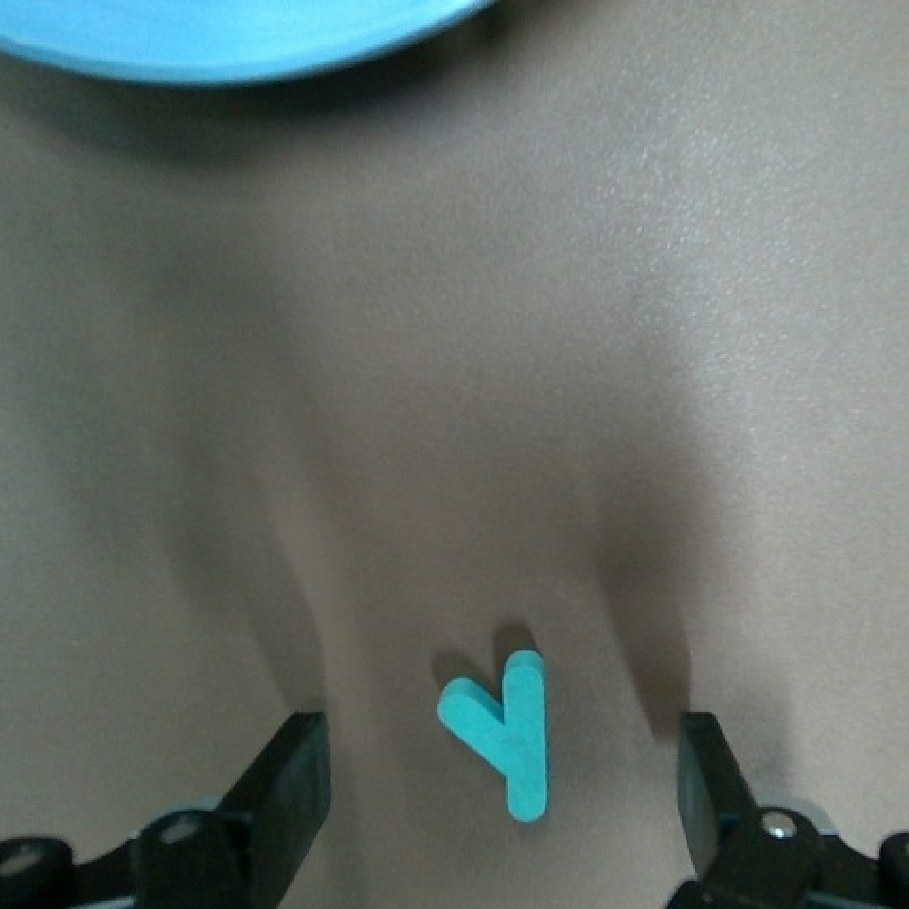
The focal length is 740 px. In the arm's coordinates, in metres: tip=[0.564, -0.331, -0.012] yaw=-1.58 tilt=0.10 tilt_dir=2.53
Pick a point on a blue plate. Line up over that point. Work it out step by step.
Blue plate: at (175, 42)
Going straight down, the gripper lands at: (503, 740)
Offset right in the picture ≈ -0.047 m
Offset up in the picture ≈ 0.139 m
Picture right, in the arm's axes = (cos(yaw), sin(yaw)) = (cos(-1.58), sin(-1.58)) = (-0.009, -1.000)
Picture up, in the arm's axes = (-sin(yaw), cos(yaw)) = (1.000, -0.009)
Move = offset right × picture right + offset up × picture up = -0.047 × (-0.009, -1.000) + 0.139 × (1.000, -0.009) = (0.139, 0.046) m
New position = tip + move = (0.564, -0.331) + (0.139, 0.046) = (0.703, -0.285) m
Length of the move = √(0.139² + 0.046²) = 0.146 m
Already lined up (within 0.02 m)? 0.146 ≥ 0.02, so no
